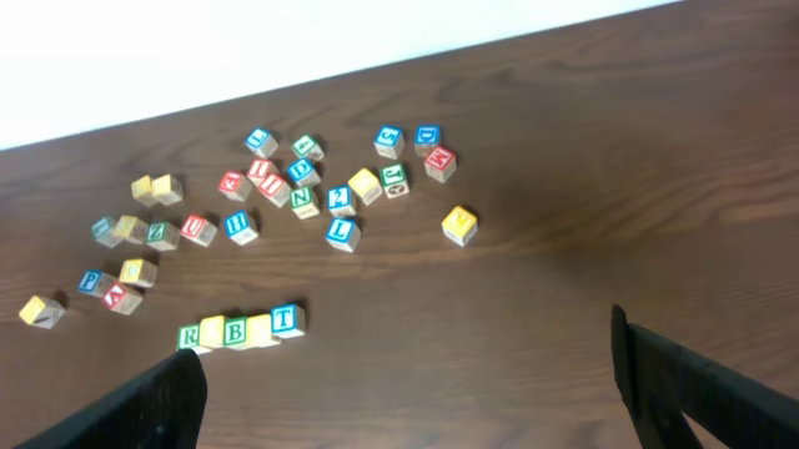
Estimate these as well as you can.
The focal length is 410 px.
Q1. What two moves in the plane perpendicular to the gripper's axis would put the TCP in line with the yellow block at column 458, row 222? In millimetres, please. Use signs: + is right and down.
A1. [70, 123]

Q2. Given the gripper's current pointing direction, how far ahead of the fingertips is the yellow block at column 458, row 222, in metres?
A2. 0.355

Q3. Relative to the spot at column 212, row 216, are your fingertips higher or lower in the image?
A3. lower

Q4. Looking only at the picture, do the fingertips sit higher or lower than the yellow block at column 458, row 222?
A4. lower

